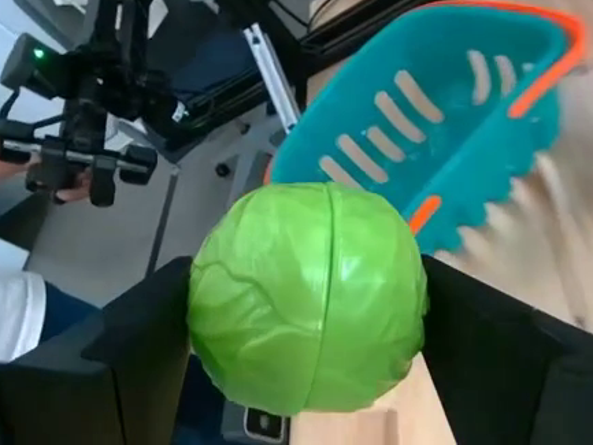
- How far does the green toy cabbage sit from the gripper fingertips in inches? Digits only.
= 1.1
